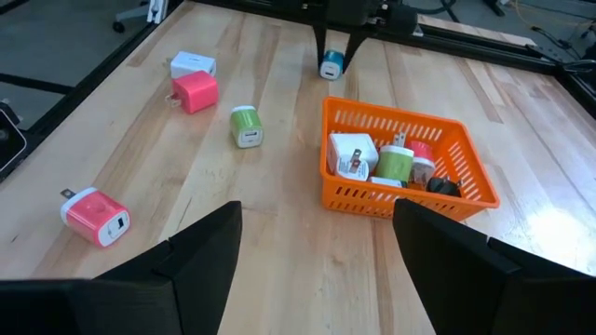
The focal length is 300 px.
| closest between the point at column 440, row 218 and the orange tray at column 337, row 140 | the point at column 440, row 218 |
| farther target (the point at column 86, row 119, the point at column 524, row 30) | the point at column 524, row 30 |
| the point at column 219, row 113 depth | 356 millimeters |
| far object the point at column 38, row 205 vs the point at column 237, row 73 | the point at column 237, row 73 |
